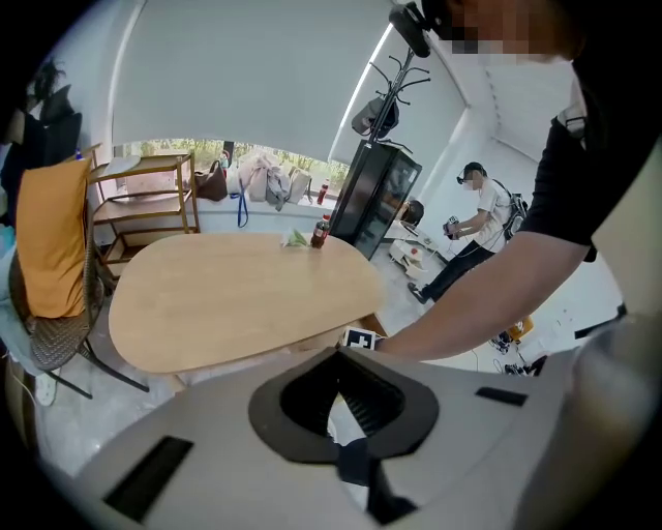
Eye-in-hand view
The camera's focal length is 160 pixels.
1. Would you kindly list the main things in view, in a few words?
Table, bottles, chair, orange cushion, wooden cart, bags, coat stand, black cabinet, two people
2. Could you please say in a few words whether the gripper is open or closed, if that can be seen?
Can't tell; jaws aren't clearly visible
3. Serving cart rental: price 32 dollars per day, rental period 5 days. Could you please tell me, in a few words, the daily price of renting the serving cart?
32 dollars per day
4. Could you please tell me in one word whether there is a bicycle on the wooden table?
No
5. What's the depth of the spot at pixel (x=314, y=163) in this frame (centimeters)? Just the number.
136.2
